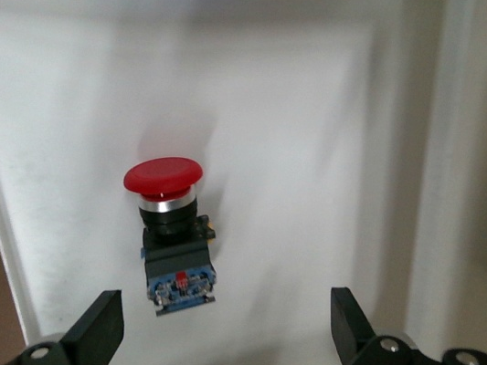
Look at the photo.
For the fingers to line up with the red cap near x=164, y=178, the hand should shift 3.3 centimetres left.
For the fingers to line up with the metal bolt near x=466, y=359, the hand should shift 6.9 centimetres right.
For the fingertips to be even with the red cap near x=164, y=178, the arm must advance 2.2 centimetres.
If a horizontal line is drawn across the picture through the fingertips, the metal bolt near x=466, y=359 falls below it.
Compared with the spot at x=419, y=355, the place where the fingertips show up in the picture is higher.
